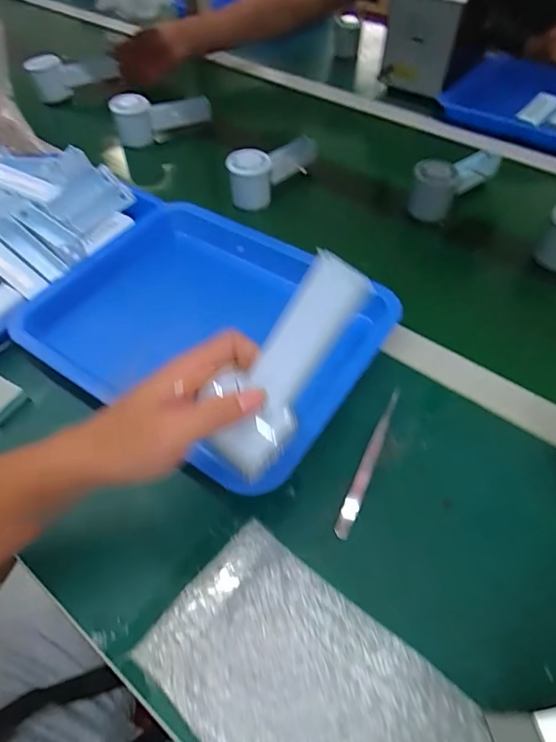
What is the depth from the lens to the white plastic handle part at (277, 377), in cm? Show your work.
Edges: (365, 277), (217, 451)
Physical size across the view ≈ 14.2 cm
Apparent size = √((365 - 217)² + (451 - 277)²) = 228 px
Focal length ≈ 450 px
Distance from the camera = focal length × physical size / apparent size = 450 × 14.2 / 228 = 28.0 cm
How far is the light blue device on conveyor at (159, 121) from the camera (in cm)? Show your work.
Edges: (116, 129), (207, 98)
Physical size across the view ≈ 15.2 cm
Apparent size = √((207 - 116)² + (129 - 98)²) = 96 px
Distance from the camera = focal length × physical size / apparent size = 450 × 15.2 / 96 = 71.2 cm
